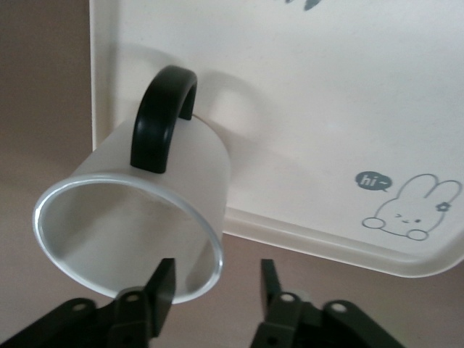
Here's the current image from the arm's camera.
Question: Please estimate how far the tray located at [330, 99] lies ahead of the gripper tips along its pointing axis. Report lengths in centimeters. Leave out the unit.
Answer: 1.7

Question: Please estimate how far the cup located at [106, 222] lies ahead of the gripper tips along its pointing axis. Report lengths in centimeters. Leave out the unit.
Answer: 1.6

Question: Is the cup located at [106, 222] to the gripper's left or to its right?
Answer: left

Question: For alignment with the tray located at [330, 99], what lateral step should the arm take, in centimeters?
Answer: 6.9 right

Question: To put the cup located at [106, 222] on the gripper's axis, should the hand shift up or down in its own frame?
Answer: up

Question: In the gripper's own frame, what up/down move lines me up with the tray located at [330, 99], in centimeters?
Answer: 10.9 up

